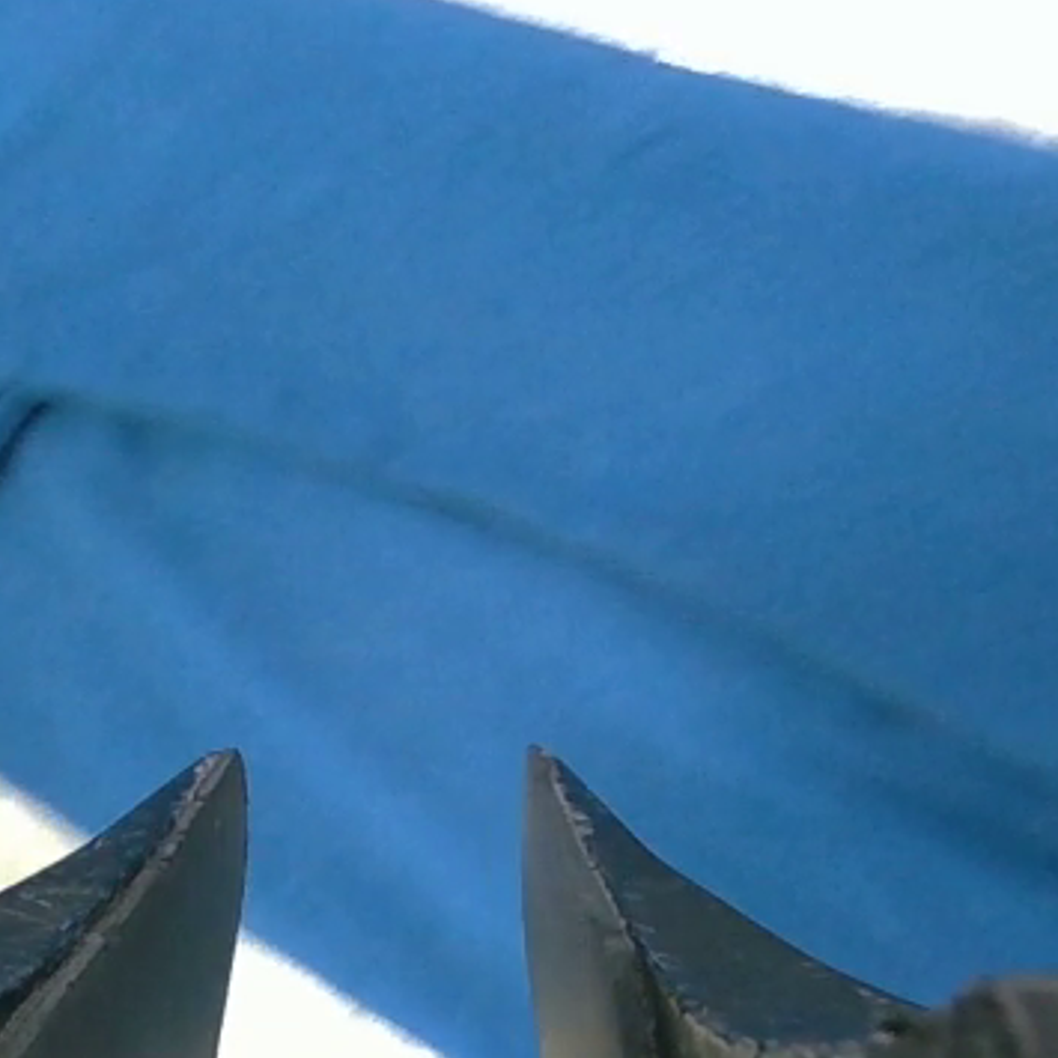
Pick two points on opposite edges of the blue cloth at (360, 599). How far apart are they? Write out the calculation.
Real span ≈ 19.0 cm
Endpoints: (280, 944), (496, 18)
Span in the image = √((496 - 280)² + (944 - 18)²) = 951 px
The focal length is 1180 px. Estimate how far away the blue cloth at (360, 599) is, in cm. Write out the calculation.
Distance from the camera = focal length × real span / span in the image = 1180 × 19.0 / 951 = 23.6 cm
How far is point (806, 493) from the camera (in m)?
0.191
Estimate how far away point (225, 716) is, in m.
0.258
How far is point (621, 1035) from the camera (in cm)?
7.3
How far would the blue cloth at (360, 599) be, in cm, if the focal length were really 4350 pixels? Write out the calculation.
Distance from the camera = focal length × real span / span in the image = 4350 × 19.0 / 951 = 86.9 cm
